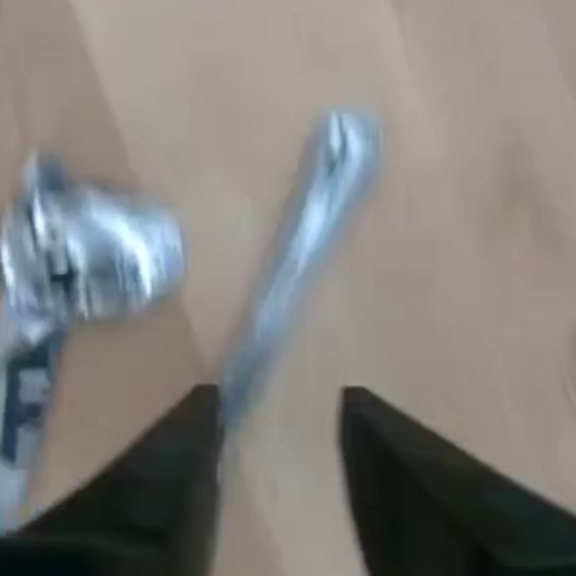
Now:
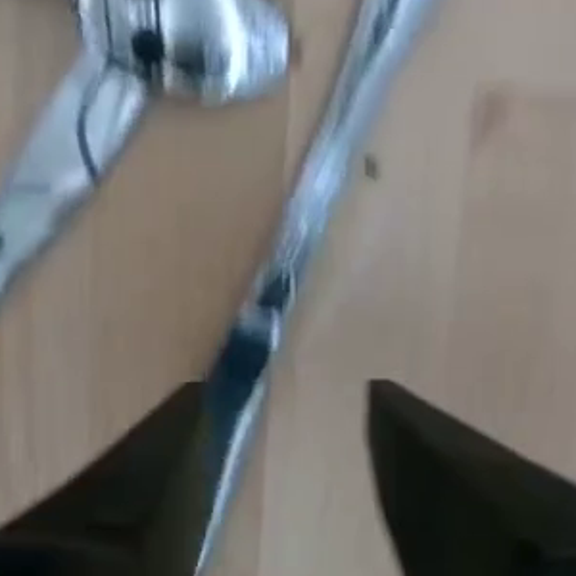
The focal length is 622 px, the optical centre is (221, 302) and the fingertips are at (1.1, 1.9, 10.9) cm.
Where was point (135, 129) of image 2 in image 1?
[67, 348]
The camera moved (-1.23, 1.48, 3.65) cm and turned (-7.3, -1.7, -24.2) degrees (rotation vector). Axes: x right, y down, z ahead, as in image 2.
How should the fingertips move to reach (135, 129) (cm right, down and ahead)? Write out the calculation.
In image 1: (67, 348)
Lens distortion: small
Corrected for the turn = (67, 348) rotated by (7.3, 1.7, 24.2) degrees = (96, 208)
Parallax in y = 208 - 129 = 79 px
Pixels from centre = 208 - 302 = -94 px
Depth = (focal length * move down - pixels from centre * move ahead) / parallax = (622 * 1.48 - (-94) * 3.65) / 79 = (920.56 - (-343.1)) / 79 = 1263.66 / 79 = 16.0 cm
Right of the camera = (x - centre x) * depth / focal length = (135 - 221) * 16.0 / 622 = -2.2 cm
Down from the camera = (y - centre y) * depth / focal length = (129 - 302) * 16.0 / 622 = -4.5 cm
From the fingertips = (right, down, depth) - fingertips = (-2.2, -4.5, 16.0) - (1.1, 1.9, 10.9) = (-3.3, -6.4, 5.1) cm
Between the fingers? no
